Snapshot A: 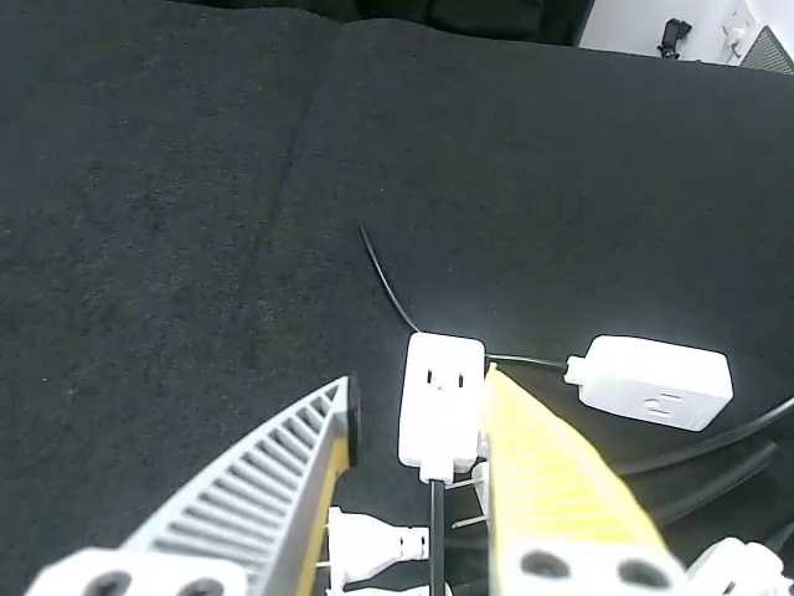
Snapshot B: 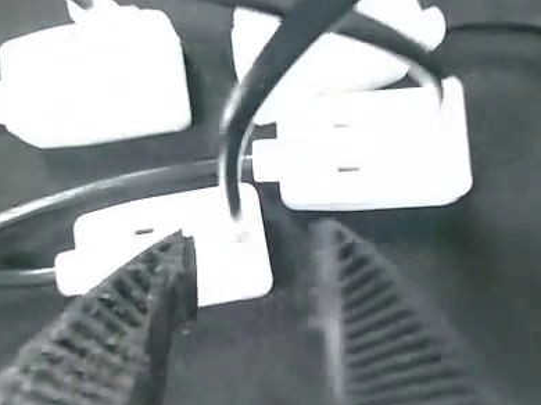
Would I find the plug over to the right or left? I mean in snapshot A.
Right
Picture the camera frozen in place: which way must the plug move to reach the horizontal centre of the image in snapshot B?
Left
